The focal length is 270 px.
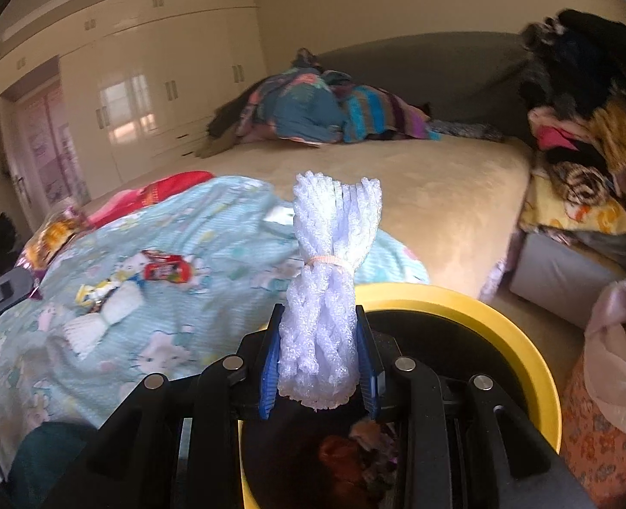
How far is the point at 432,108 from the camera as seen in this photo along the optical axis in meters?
1.23

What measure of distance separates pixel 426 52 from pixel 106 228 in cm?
172.6

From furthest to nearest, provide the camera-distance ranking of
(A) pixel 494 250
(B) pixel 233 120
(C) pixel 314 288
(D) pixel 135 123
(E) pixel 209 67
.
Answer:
(E) pixel 209 67
(D) pixel 135 123
(B) pixel 233 120
(A) pixel 494 250
(C) pixel 314 288

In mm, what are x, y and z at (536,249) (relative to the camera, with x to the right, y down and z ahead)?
(683, -10, 594)

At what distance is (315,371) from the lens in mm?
94

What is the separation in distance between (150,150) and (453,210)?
2.87m

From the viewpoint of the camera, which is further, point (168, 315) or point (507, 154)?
point (507, 154)

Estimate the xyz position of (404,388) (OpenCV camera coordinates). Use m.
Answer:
(0.028, 0.042, 0.071)

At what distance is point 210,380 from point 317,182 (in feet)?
0.46

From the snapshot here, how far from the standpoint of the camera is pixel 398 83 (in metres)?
1.32

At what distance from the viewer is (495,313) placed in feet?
0.64

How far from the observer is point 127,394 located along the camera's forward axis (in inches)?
7.85

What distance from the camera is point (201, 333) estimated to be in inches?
10.24

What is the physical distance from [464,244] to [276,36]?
10.129 feet

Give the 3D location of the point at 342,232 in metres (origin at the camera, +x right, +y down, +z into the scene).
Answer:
(0.017, -0.013, 0.147)

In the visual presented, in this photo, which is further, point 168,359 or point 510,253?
point 510,253

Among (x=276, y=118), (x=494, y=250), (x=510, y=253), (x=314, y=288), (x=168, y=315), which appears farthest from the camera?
(x=276, y=118)

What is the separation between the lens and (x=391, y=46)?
1244mm

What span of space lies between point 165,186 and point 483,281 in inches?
38.21

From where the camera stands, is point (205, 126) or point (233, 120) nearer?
point (233, 120)

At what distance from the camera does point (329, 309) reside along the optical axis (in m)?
0.11

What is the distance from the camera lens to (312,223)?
15.0cm

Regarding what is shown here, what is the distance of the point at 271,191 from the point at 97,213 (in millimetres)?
762
